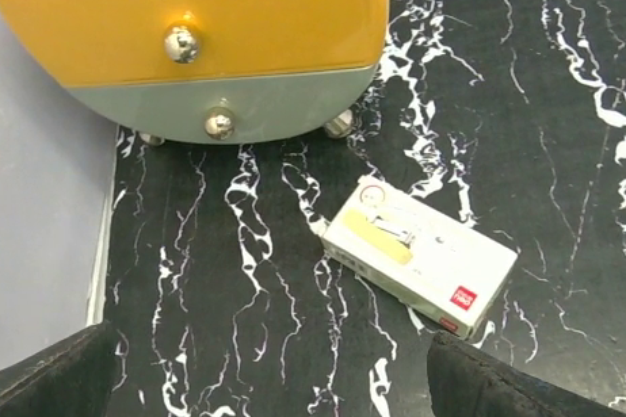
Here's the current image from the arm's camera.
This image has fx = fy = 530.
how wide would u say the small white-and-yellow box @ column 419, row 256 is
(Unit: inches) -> Somewhere near 2.4 inches.
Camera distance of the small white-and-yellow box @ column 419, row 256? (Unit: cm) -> Close to 33.6 centimeters.
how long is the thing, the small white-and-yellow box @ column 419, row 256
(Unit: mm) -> I make the small white-and-yellow box @ column 419, row 256 about 111 millimeters.
